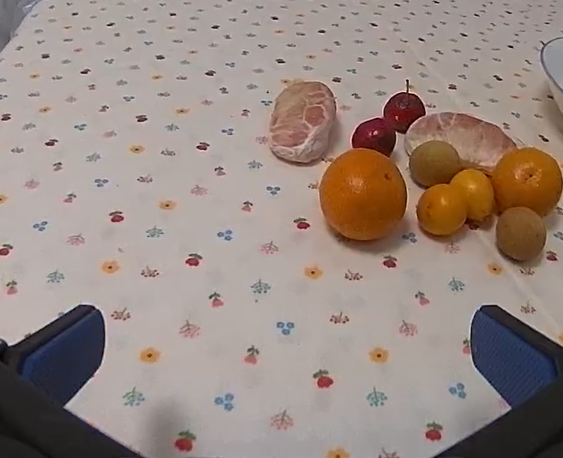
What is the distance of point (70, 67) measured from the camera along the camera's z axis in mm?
370

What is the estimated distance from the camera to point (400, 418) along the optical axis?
19.6 centimetres

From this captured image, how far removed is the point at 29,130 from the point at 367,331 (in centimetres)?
22.8

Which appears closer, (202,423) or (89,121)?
(202,423)

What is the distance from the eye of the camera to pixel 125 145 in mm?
305

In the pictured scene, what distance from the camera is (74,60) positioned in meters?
0.378

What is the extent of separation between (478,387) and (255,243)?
11.8cm

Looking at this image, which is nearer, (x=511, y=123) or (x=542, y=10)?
(x=511, y=123)

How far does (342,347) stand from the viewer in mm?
219

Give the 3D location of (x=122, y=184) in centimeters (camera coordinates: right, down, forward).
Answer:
(-8.2, -2.2, 27.9)

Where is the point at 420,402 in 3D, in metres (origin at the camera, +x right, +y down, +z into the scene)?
(0.052, 0.067, 0.202)

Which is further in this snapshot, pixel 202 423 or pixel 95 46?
pixel 95 46

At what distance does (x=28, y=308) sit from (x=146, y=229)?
69 mm

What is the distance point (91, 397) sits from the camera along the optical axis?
19.1cm

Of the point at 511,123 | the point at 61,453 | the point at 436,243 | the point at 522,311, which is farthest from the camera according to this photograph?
the point at 511,123

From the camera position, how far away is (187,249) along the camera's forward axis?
25.1cm

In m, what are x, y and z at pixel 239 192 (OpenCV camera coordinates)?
(-0.021, -0.019, 0.285)

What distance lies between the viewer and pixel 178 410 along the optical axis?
192 millimetres

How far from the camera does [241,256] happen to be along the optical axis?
0.252 metres

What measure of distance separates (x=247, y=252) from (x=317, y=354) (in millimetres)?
61

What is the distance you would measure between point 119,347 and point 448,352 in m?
0.132

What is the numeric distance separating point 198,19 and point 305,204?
0.248 metres

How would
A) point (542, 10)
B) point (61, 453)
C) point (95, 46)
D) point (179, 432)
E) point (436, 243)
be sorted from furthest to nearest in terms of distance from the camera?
1. point (542, 10)
2. point (95, 46)
3. point (436, 243)
4. point (179, 432)
5. point (61, 453)
